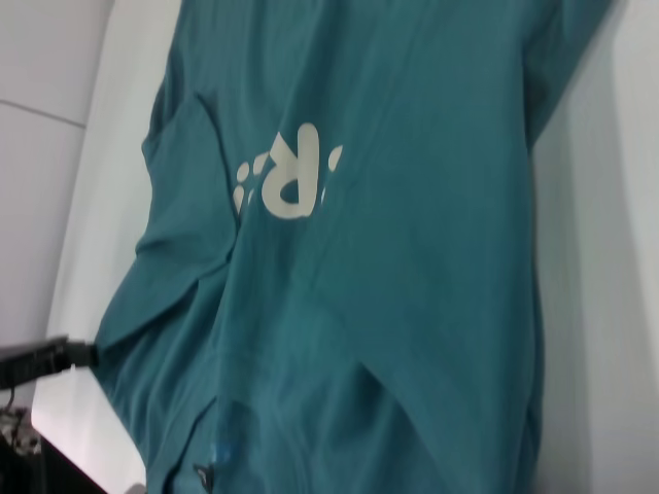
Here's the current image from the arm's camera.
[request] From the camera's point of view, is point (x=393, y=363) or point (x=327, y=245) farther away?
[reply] Point (x=327, y=245).
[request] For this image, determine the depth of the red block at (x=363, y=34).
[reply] No red block in view.
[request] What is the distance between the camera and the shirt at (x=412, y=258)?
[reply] 10.2 inches.
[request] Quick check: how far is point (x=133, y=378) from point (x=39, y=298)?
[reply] 17.6 inches.
